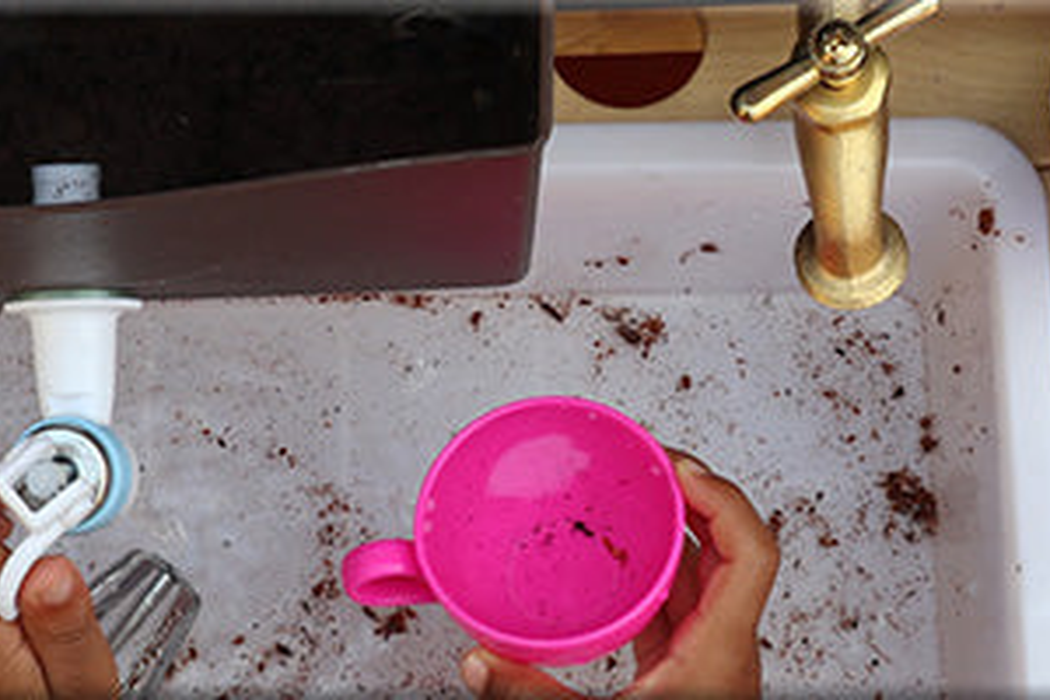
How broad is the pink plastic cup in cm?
7.6cm
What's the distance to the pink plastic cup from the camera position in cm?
56.1cm
